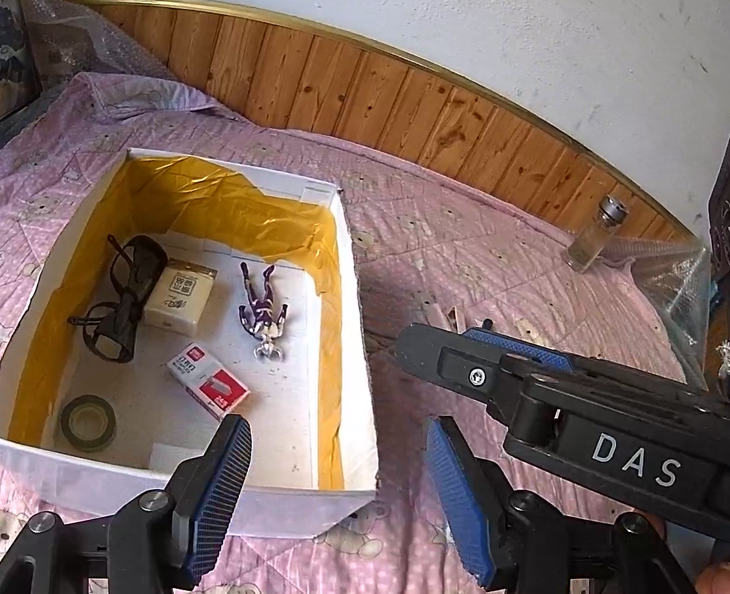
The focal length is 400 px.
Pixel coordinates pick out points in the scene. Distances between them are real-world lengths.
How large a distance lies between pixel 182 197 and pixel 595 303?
76.2cm

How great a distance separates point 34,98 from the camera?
0.48 m

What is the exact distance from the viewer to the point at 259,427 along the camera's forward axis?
314 millimetres

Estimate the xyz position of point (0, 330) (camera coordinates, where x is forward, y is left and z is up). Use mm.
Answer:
(258, 343, -25)

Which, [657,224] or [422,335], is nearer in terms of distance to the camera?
[422,335]

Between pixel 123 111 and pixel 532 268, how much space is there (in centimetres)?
80.2

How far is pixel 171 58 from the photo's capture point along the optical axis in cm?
61.1

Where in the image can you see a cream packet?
(180,296)

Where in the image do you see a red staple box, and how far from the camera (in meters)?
(210, 383), 0.306 meters

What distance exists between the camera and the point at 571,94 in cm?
66.2

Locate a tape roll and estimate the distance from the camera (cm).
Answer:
(88,422), 24.5 cm

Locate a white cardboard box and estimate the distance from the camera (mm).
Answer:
(42, 293), 201 mm

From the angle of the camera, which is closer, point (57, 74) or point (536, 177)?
point (57, 74)

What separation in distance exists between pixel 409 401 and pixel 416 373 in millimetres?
265

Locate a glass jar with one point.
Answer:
(595, 234)

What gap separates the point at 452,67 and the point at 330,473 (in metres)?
0.71

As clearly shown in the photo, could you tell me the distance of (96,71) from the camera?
535 mm

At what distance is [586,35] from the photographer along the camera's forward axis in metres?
0.57

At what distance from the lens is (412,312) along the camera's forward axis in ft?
1.60

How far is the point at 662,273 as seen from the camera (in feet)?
3.02

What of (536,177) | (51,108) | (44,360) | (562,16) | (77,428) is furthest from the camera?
(536,177)

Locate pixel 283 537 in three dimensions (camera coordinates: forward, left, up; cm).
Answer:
(25.0, 5.8, -17.6)
